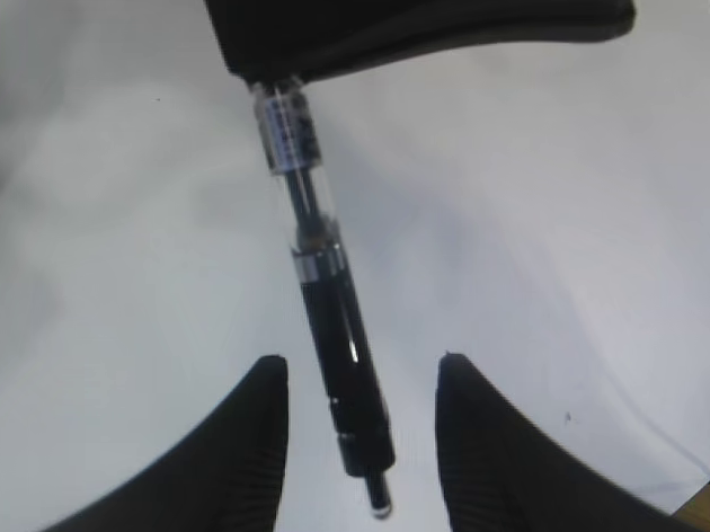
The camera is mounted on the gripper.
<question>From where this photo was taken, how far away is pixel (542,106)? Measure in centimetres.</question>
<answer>44.2 cm</answer>
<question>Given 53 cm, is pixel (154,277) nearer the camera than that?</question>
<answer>yes</answer>
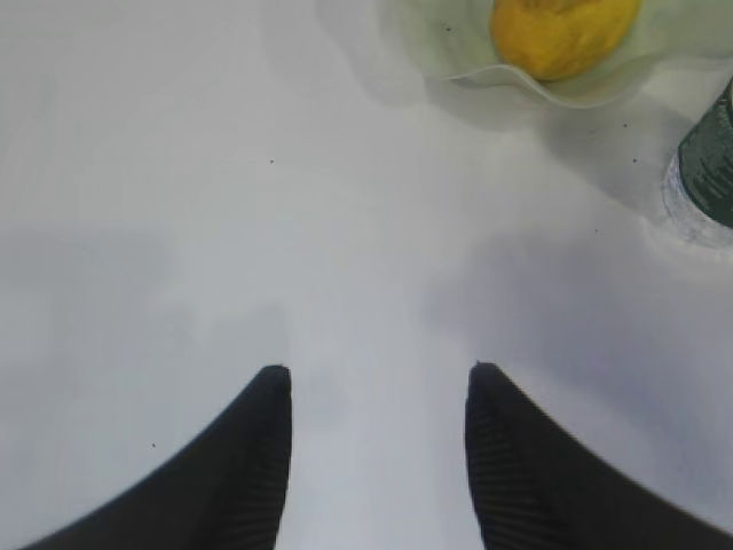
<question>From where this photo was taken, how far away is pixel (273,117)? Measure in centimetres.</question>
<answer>33.6 cm</answer>
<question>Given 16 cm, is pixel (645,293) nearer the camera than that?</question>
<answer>no</answer>
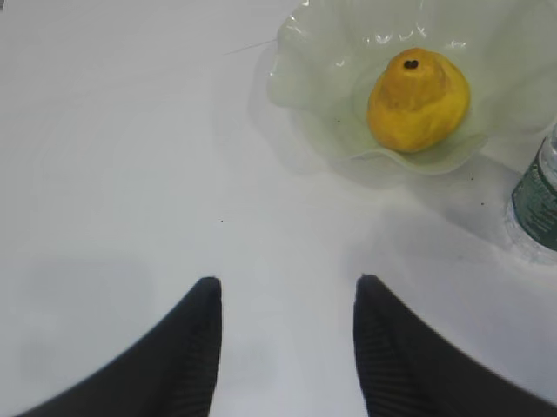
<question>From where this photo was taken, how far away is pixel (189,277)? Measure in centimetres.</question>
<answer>32.9 cm</answer>
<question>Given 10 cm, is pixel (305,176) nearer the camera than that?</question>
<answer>no</answer>
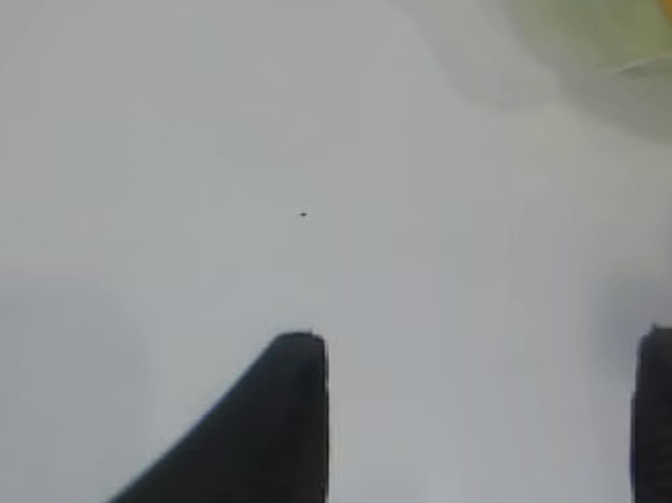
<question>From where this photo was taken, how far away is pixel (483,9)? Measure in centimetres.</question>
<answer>36.5 cm</answer>
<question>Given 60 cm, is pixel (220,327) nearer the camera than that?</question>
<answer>yes</answer>
